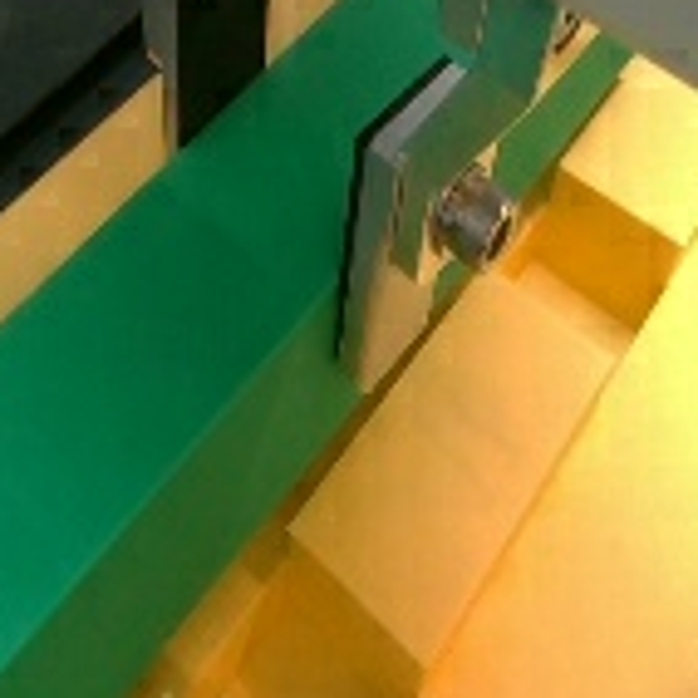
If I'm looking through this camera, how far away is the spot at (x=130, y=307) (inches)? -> 5 inches.
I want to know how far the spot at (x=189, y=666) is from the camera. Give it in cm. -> 14 centimeters.
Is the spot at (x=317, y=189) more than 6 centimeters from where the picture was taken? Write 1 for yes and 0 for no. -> 1
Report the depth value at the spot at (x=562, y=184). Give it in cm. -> 20 centimeters.
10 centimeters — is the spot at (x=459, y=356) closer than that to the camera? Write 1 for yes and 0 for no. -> 0
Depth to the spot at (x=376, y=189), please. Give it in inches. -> 4 inches.
